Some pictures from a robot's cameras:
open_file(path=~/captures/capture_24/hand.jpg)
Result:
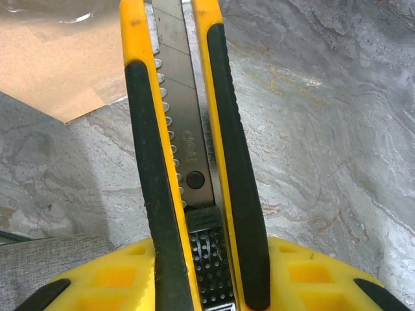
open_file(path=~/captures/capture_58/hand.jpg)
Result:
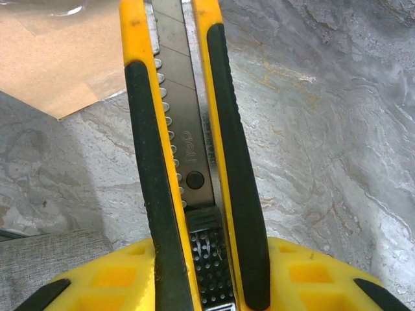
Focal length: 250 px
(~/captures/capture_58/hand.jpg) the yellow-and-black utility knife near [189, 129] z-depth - 81mm
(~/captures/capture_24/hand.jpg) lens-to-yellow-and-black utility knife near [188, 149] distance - 82mm
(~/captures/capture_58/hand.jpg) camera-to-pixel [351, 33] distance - 260mm
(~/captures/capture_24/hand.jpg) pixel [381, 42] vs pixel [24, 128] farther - Pixel [381, 42]
